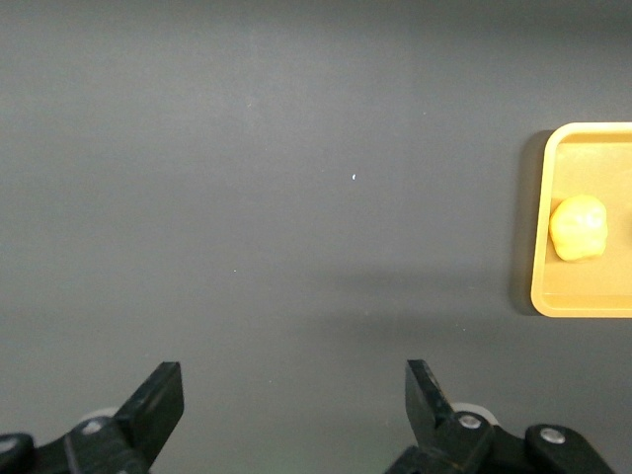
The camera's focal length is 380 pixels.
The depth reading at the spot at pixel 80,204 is 552 mm.
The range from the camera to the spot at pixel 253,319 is 577 mm.
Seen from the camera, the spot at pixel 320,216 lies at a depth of 546 mm.
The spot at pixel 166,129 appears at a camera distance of 530 mm.
